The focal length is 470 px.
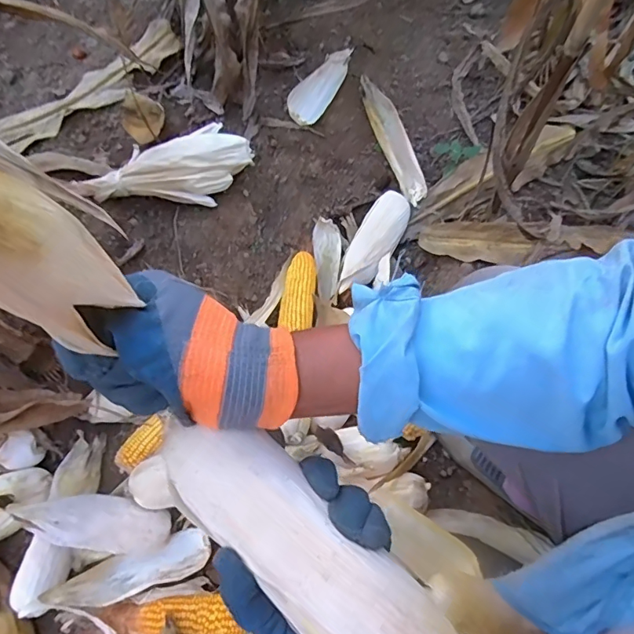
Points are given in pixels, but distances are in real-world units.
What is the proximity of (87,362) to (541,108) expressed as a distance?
1.913 ft

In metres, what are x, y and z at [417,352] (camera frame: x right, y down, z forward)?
(0.055, 0.020, 0.260)

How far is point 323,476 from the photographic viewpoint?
0.959 feet

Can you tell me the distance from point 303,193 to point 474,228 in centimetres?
30.6

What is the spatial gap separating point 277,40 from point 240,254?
0.439 meters

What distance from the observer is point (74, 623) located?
60.8 cm

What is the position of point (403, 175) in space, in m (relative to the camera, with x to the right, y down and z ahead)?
(0.156, -0.256, 0.854)

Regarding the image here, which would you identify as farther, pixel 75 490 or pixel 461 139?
pixel 461 139

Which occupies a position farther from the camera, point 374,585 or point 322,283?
point 322,283

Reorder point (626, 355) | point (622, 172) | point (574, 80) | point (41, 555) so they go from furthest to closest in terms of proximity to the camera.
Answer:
point (574, 80) > point (622, 172) > point (41, 555) > point (626, 355)

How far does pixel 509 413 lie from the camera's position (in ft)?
0.893

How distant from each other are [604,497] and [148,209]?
741 mm

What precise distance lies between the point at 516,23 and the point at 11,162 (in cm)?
93.6

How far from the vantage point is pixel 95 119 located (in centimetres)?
87.2

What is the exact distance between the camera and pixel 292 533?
25.7 centimetres

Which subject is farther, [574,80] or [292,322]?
[574,80]

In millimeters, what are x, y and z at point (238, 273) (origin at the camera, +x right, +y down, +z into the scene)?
(-131, -72, 785)

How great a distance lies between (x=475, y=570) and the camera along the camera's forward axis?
58.4cm

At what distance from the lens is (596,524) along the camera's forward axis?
0.357 meters

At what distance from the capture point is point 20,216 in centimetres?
14.5

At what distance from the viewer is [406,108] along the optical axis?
919 mm

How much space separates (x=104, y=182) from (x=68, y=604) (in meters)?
0.602

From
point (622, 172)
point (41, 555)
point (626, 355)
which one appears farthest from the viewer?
point (622, 172)
